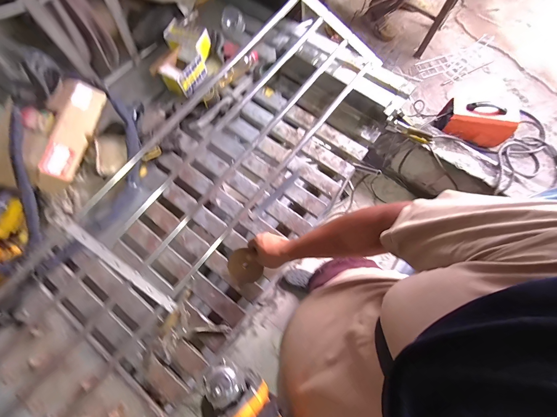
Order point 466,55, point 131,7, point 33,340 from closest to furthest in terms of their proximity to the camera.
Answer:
1. point 33,340
2. point 131,7
3. point 466,55

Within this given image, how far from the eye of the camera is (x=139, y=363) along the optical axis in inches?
26.27

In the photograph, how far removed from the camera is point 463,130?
134.3 centimetres

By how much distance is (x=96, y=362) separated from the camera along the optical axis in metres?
0.658

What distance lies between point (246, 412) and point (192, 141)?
2.453 ft

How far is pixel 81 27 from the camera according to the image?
793 millimetres

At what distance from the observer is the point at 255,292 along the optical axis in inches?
27.53

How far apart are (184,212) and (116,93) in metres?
0.497

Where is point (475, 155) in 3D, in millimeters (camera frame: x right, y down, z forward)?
(972, -262, 1282)

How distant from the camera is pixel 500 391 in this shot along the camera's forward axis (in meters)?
0.168

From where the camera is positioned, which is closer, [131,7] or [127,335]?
[127,335]

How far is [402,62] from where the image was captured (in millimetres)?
1597

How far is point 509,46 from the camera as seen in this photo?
5.843 feet

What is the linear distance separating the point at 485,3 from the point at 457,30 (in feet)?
0.901

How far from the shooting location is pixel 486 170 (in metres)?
1.246

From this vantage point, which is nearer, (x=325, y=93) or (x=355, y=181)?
(x=325, y=93)

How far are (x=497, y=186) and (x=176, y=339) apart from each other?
1460mm

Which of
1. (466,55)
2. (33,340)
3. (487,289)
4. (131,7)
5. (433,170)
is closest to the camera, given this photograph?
(487,289)

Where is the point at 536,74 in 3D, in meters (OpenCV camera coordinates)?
(1.477, -0.768, 1.489)

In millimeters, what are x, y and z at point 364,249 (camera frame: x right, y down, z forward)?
(160, 76, 483)

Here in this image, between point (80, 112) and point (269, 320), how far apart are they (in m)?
1.277

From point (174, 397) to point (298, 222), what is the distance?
0.543 m

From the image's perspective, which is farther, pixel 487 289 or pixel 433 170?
pixel 433 170
